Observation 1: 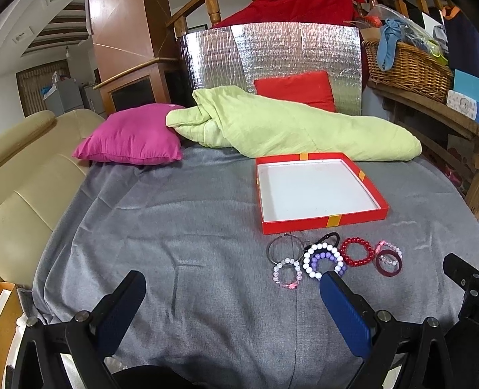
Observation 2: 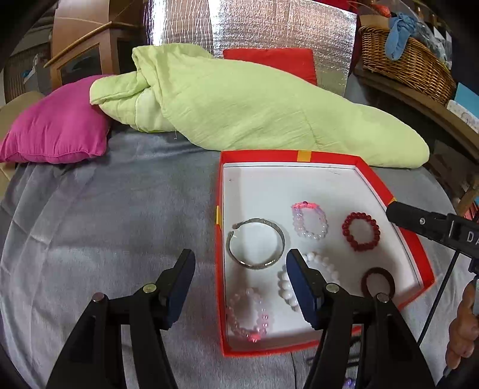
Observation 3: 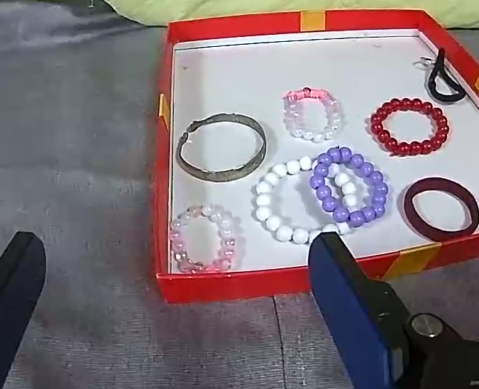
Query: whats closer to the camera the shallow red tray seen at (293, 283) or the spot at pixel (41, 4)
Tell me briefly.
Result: The shallow red tray seen at (293, 283).
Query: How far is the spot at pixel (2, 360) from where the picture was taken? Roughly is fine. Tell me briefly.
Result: 8 centimetres, roughly.
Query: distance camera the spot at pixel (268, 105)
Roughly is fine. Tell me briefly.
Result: The spot at pixel (268, 105) sits about 34 centimetres away.
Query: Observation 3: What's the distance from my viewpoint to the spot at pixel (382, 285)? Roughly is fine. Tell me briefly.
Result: Depth: 10 centimetres.
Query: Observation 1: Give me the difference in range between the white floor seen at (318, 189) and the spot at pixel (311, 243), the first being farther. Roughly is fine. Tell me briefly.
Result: by 12 centimetres
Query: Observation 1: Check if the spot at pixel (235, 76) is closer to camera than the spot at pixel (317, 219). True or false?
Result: False.
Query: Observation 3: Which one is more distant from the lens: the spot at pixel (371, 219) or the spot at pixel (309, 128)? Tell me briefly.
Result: Probably the spot at pixel (309, 128).
